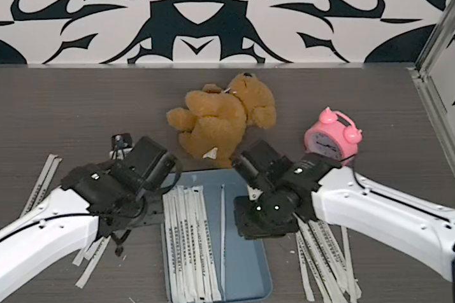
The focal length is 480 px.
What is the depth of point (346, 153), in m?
0.979
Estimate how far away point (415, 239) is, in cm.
51.0
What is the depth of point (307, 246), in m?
0.924
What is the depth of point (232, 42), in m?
1.225
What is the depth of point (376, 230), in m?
0.551
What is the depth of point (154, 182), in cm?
65.1
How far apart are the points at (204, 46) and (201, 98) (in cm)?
28.5
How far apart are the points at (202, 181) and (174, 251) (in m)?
0.162
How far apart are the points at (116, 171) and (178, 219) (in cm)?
35.5
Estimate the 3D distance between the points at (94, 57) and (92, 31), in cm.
8.9
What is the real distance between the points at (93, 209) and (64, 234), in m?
0.044
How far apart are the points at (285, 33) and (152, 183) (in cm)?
69.7
